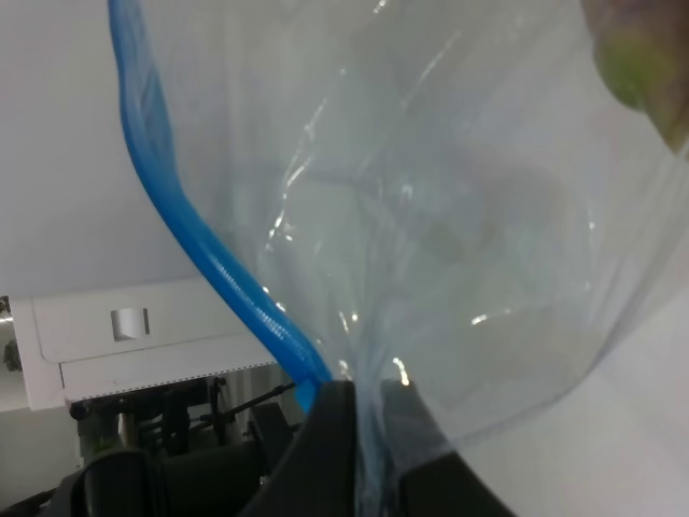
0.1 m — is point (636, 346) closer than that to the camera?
No.
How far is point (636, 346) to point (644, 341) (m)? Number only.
0.004
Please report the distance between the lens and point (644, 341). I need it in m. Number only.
0.227
